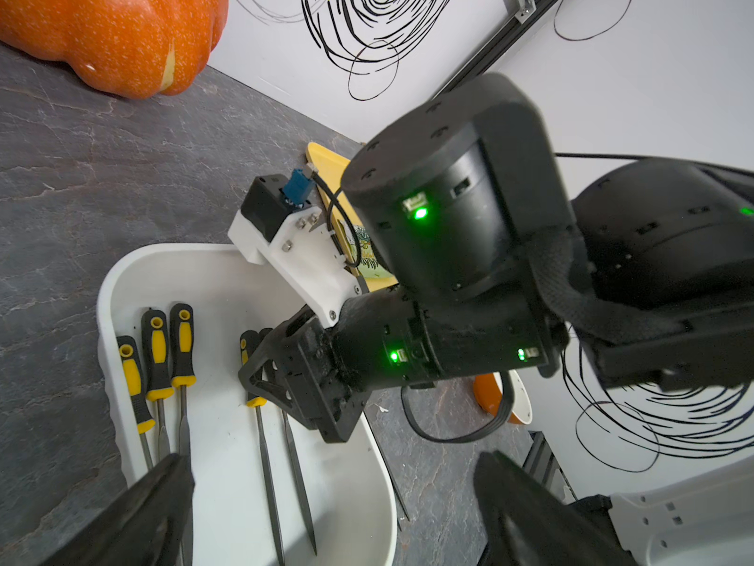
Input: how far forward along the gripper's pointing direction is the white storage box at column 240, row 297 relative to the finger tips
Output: About 206 mm
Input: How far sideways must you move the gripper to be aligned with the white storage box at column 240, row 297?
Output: 89 mm left
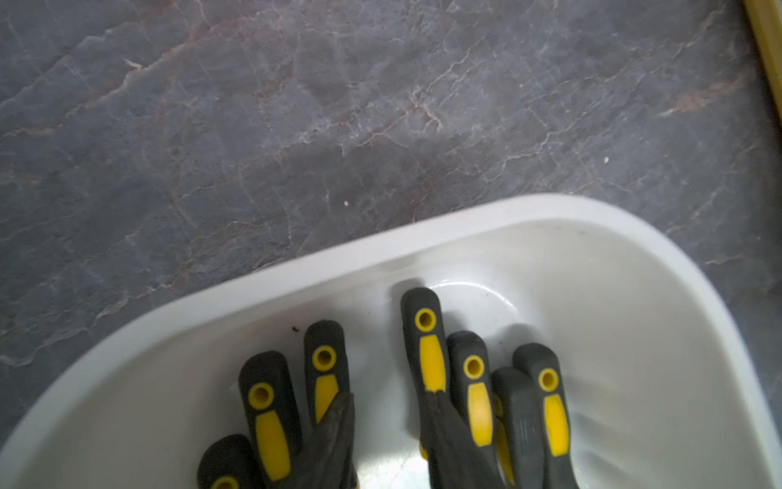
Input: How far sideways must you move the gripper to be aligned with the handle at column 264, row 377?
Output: 43 mm left
